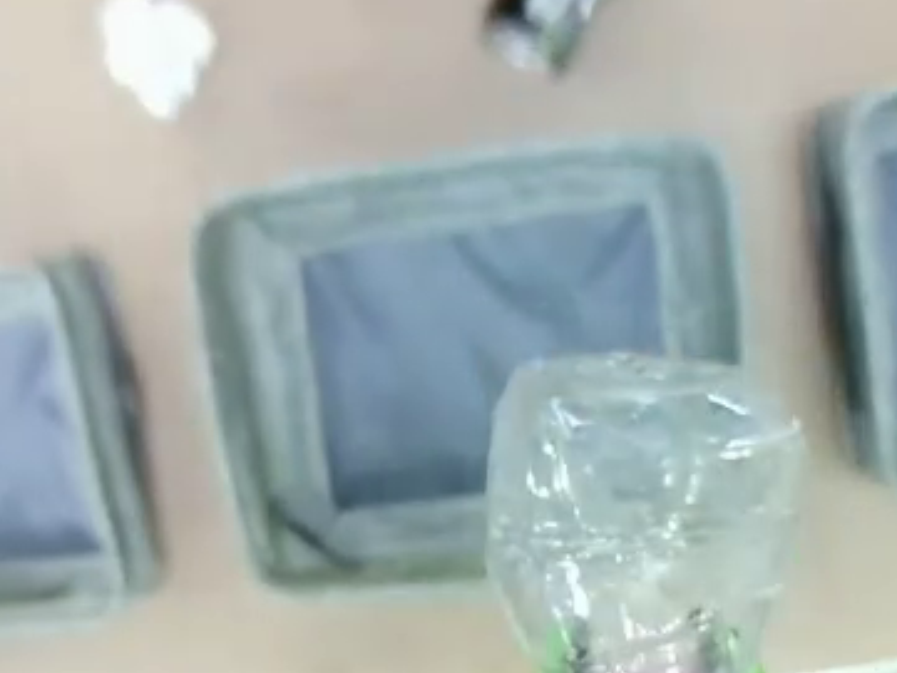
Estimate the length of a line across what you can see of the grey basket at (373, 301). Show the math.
Physical size: about 28.9 cm
Edges: (215, 399), (740, 334)
Size in the image = sqrt((740 - 215)^2 + (399 - 334)^2) = 529 px
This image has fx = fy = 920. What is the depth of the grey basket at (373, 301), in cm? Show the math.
Depth = focal length * physical size / size in the image = 920 * 28.9 / 529 = 50.3 cm
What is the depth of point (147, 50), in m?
0.46
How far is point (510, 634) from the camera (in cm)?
57.2
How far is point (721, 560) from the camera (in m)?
0.12
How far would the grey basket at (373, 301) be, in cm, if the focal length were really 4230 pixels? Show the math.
Depth = focal length * physical size / size in the image = 4230 * 28.9 / 529 = 231.1 cm
